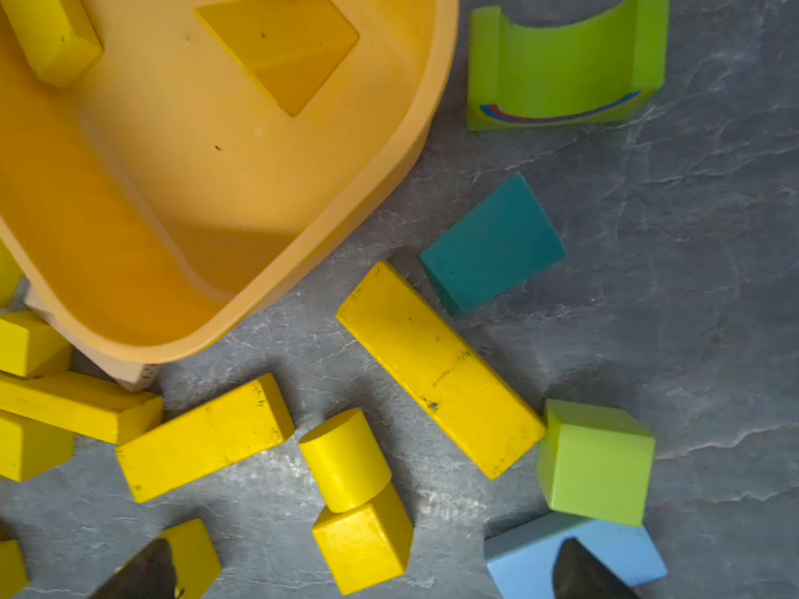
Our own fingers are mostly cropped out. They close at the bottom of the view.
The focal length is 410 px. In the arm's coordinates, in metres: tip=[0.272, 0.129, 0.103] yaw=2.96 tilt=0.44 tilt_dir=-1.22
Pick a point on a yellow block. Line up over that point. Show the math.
Yellow block: at (460, 392)
Where the gripper would land: (409, 435)
Gap right in the image ~ 0.021 m
Gap up in the image ~ 0.022 m
Image right, in the arm's axes = (cos(yaw), sin(yaw)) = (cos(2.96), sin(2.96)) = (-0.984, 0.181)
Image up, in the arm's axes = (-sin(yaw), cos(yaw)) = (-0.181, -0.984)
Move = gap right * image right + gap up * image up = 0.021 * (-0.984, 0.181) + 0.022 * (-0.181, -0.984) = (-0.025, -0.018) m
New position = tip + move = (0.272, 0.129) + (-0.025, -0.018) = (0.247, 0.111) m
Length of the move = sqrt((-0.025)**2 + (-0.018)**2) = 0.031 m
Lined up before the move (within 0.02 m)? 0.031 >= 0.02, so no
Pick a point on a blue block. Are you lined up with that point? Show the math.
Blue block: at (501, 244)
Where the gripper would land: (409, 435)
Gap right in the image ~ 0.033 m
Gap up in the image ~ 0.074 m
Image right, in the arm's axes = (cos(yaw), sin(yaw)) = (cos(2.96), sin(2.96)) = (-0.984, 0.181)
Image up, in the arm's axes = (-sin(yaw), cos(yaw)) = (-0.181, -0.984)
Move = gap right * image right + gap up * image up = 0.033 * (-0.984, 0.181) + 0.074 * (-0.181, -0.984) = (-0.046, -0.067) m
New position = tip + move = (0.272, 0.129) + (-0.046, -0.067) = (0.226, 0.062) m
Length of the move = sqrt((-0.046)**2 + (-0.067)**2) = 0.081 m
Lined up (within 0.02 m)? 0.081 >= 0.02, so no
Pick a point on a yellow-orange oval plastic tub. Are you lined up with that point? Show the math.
Yellow-orange oval plastic tub: at (168, 201)
Where the gripper would land: (409, 435)
Gap right in the image ~ -0.117 m
Gap up in the image ~ 0.100 m
Image right, in the arm's axes = (cos(yaw), sin(yaw)) = (cos(2.96), sin(2.96)) = (-0.984, 0.181)
Image up, in the arm's axes = (-sin(yaw), cos(yaw)) = (-0.181, -0.984)
Move = gap right * image right + gap up * image up = -0.117 * (-0.984, 0.181) + 0.100 * (-0.181, -0.984) = (0.097, -0.120) m
New position = tip + move = (0.272, 0.129) + (0.097, -0.120) = (0.369, 0.009) m
Length of the move = sqrt(0.097**2 + (-0.120)**2) = 0.154 m
Lined up (within 0.02 m)? 0.154 >= 0.02, so no
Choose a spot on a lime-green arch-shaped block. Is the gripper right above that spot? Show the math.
Lime-green arch-shaped block: at (586, 72)
Where the gripper would land: (409, 435)
Gap right in the image ~ 0.061 m
Gap up in the image ~ 0.130 m
Image right, in the arm's axes = (cos(yaw), sin(yaw)) = (cos(2.96), sin(2.96)) = (-0.984, 0.181)
Image up, in the arm's axes = (-sin(yaw), cos(yaw)) = (-0.181, -0.984)
Move = gap right * image right + gap up * image up = 0.061 * (-0.984, 0.181) + 0.130 * (-0.181, -0.984) = (-0.084, -0.117) m
New position = tip + move = (0.272, 0.129) + (-0.084, -0.117) = (0.188, 0.012) m
Length of the move = sqrt((-0.084)**2 + (-0.117)**2) = 0.144 m
Lined up (within 0.02 m)? 0.144 >= 0.02, so no
